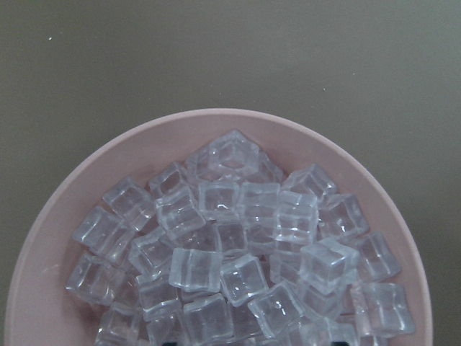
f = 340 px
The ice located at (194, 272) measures 27 mm across.
